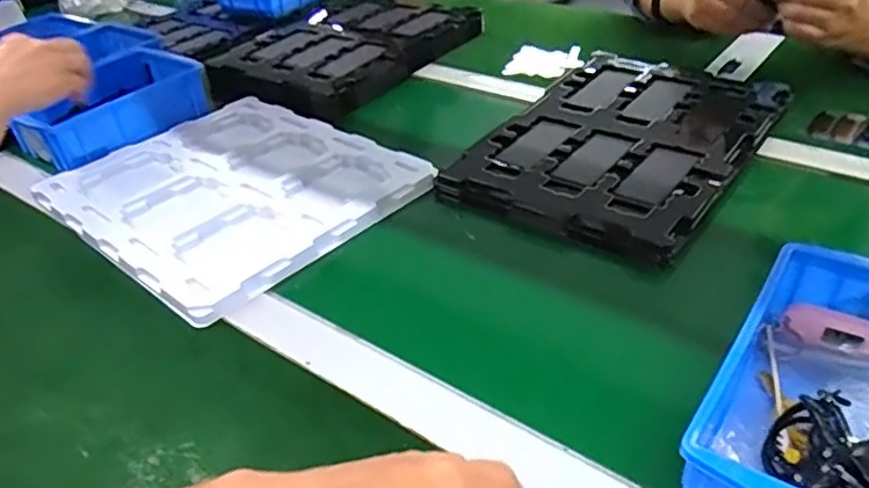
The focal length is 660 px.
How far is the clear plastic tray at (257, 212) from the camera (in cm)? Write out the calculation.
Opposite edges: (32, 191), (433, 168)
Physical span ≈ 39.7 cm
Apparent span = sqrt((433 - 32)^2 + (191 - 168)^2) = 402 px
Depth = focal length * physical span / apparent span = 660 * 39.7 / 402 = 65.2 cm
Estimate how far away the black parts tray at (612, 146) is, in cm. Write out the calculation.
Opposite edges: (437, 189), (788, 90)
Physical span ≈ 36.6 cm
Apparent span = sqrt((788 - 437)^2 + (189 - 90)^2) = 365 px
Depth = focal length * physical span / apparent span = 660 * 36.6 / 365 = 66.2 cm
